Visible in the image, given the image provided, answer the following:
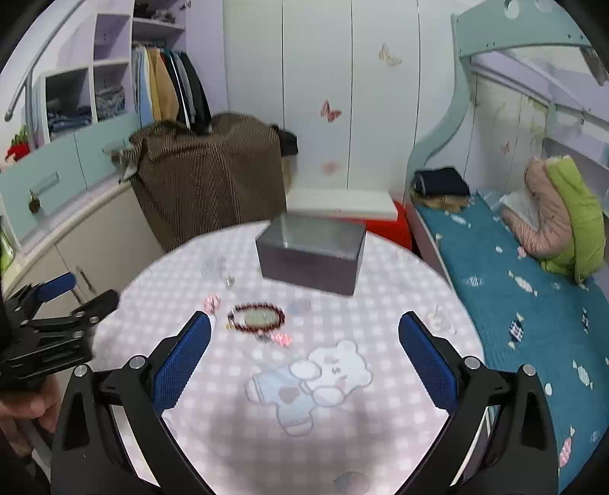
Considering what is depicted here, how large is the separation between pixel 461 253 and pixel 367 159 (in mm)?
800

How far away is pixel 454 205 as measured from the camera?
3.537ft

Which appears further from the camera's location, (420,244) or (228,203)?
(420,244)

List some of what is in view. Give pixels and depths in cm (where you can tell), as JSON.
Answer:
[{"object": "dark red bead bracelet", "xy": [255, 316]}, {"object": "round table", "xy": [380, 438], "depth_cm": 16.0}, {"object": "pink bow clip", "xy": [211, 302], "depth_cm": 31.9}, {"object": "grey metal box", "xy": [311, 256], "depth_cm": 30.0}]

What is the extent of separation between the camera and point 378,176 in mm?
1376

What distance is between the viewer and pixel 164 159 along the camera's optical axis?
27.84 inches

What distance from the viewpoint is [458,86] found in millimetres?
906

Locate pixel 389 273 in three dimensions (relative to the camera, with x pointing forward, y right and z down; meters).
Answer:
(0.354, 0.135, 0.040)

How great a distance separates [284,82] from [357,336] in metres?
1.372

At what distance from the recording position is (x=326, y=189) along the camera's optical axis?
57.24 inches

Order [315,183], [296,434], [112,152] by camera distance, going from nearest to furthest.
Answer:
[296,434] → [112,152] → [315,183]

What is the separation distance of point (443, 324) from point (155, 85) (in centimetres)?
131.9

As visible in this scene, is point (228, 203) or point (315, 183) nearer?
point (228, 203)

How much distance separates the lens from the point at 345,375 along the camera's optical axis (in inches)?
8.82

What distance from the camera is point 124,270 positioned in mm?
742

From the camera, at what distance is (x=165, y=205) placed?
0.820 metres

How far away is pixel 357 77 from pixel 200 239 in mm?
1221

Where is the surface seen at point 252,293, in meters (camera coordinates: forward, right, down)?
(0.334, -0.076, 0.066)
